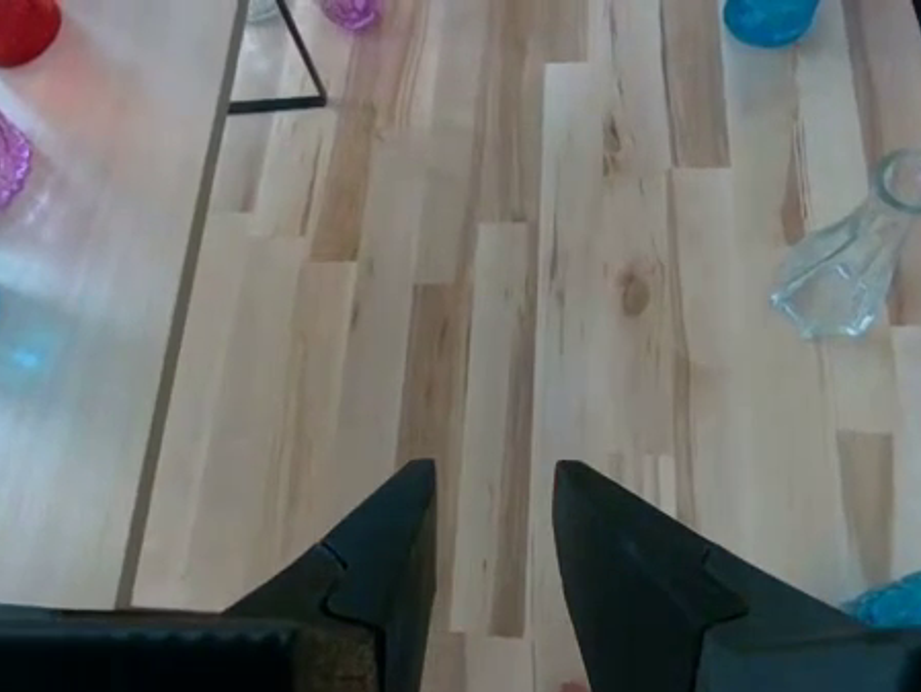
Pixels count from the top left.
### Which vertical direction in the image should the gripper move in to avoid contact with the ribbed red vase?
down

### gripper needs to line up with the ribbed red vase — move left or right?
left

